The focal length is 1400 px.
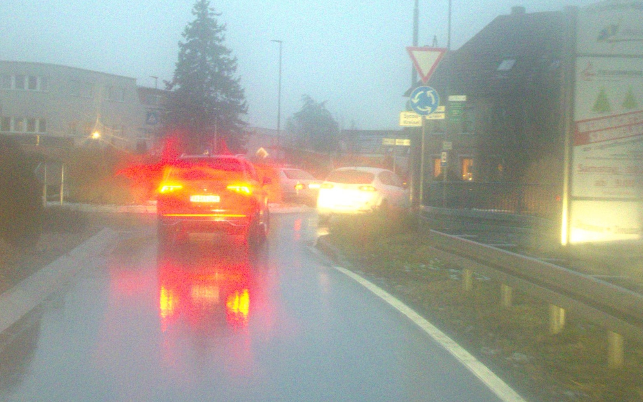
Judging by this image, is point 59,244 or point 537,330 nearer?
point 537,330

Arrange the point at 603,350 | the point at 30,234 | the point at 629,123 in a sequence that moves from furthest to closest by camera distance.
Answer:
the point at 30,234, the point at 629,123, the point at 603,350

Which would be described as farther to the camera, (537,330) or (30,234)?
(30,234)

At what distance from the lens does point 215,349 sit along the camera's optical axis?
24.3m

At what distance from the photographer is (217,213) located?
24.3 metres

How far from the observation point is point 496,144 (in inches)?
1087

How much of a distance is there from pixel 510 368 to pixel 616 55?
3734 mm

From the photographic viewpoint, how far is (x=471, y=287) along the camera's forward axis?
659 inches

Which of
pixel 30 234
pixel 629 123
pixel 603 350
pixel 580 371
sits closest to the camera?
pixel 580 371

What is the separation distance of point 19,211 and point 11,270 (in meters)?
2.58

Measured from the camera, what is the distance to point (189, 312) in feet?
79.6

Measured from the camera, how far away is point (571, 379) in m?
9.96

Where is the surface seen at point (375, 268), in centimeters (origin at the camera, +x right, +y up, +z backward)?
(79, -98, -2049)

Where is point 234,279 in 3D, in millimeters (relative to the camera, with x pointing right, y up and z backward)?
(-1508, -1362, -24385)

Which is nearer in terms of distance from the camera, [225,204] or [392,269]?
[392,269]

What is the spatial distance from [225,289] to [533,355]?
45.1ft

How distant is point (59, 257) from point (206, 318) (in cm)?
502

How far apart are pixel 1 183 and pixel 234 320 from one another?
6.25 meters

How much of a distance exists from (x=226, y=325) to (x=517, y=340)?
12.8 meters

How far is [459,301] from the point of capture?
623 inches

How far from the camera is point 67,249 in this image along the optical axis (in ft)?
69.1

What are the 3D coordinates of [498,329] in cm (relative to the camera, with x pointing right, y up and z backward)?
(160, -116, -1270)

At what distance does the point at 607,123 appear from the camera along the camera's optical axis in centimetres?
1277
